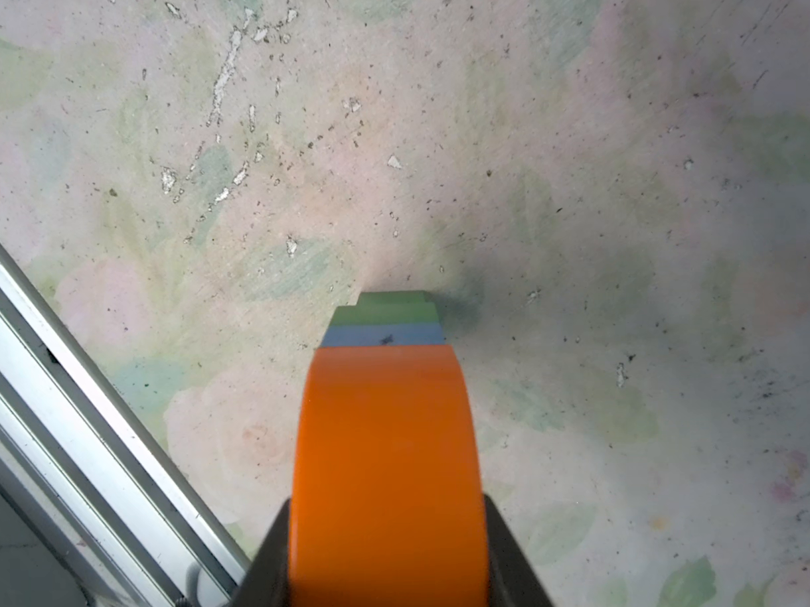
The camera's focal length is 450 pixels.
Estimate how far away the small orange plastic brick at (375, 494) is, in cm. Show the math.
True size ≈ 3.1 cm
Edge pixels: (293, 494), (481, 494)
Size in pixels = 481 - 293 = 188 px
Depth = focal length * true size / size in pixels = 450 * 3.1 / 188 = 7.4 cm
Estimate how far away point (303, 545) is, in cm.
7.1
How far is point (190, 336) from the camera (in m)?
0.228
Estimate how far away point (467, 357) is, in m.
0.227
